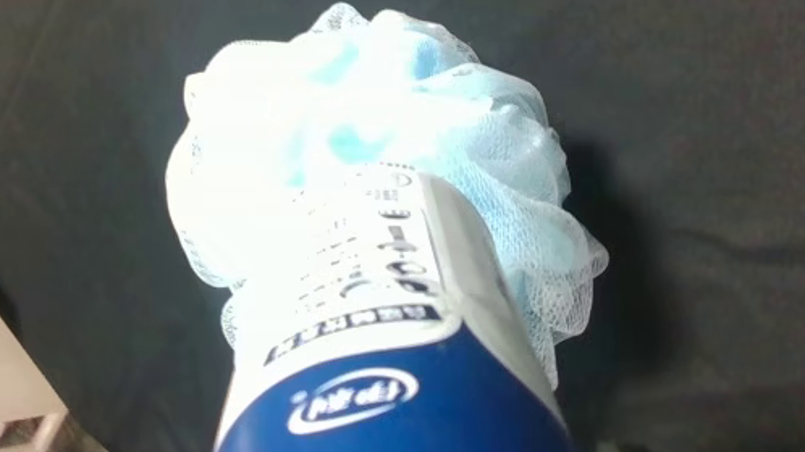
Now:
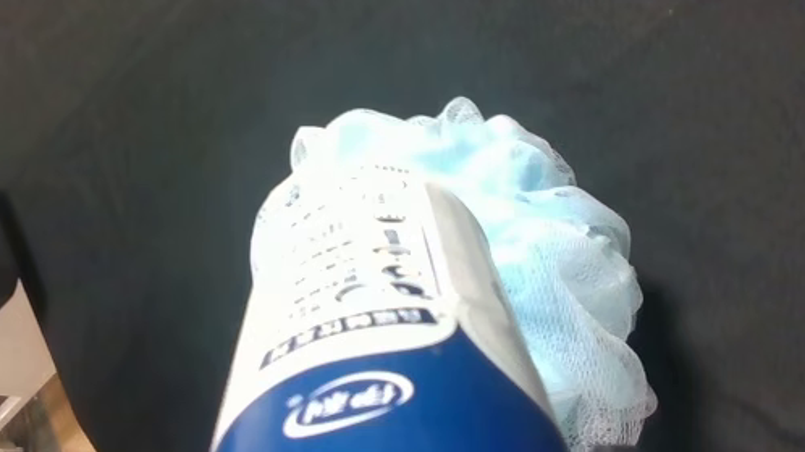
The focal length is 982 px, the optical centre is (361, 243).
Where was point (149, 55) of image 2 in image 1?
[47, 46]
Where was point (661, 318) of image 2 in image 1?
[595, 171]
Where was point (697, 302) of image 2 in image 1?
[627, 145]
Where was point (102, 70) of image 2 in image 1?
[7, 73]
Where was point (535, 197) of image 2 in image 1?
[433, 84]
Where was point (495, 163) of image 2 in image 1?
[386, 60]
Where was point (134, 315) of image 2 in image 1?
[103, 305]
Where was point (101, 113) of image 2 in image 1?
[18, 117]
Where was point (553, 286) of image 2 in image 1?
[462, 168]
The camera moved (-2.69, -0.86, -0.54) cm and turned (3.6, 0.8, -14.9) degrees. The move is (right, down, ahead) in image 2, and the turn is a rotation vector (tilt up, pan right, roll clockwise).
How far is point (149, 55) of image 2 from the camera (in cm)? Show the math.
Match in image 1: (47, 46)
Lens distortion: small
With the camera's turn undone = (47, 46) rotated by (-3.6, -0.8, 14.9) degrees = (89, 33)
Shift in x = 89 - 149 = -60 px
Pixels from centre = 89 - 361 = -272 px
Depth = (focal length × move right - pixels from centre × move ahead) / shift = (982 × (-2.69) - (-272) × (-0.54)) / (-60) = (-2641.58 - 146.88) / (-60) = -2788.46 / (-60) = 46.5 cm
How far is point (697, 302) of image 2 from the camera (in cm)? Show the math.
Match in image 1: (627, 145)
Lens distortion: small
With the camera's turn undone = (627, 145) rotated by (-3.6, -0.8, 14.9) degrees = (620, 276)
Shift in x = 620 - 697 = -77 px
Pixels from centre = 620 - 361 = 259 px
Depth = (focal length × move right - pixels from centre × move ahead) / shift = (982 × (-2.69) - 259 × (-0.54)) / (-77) = (-2641.58 - (-139.86)) / (-77) = -2501.72 / (-77) = 32.5 cm
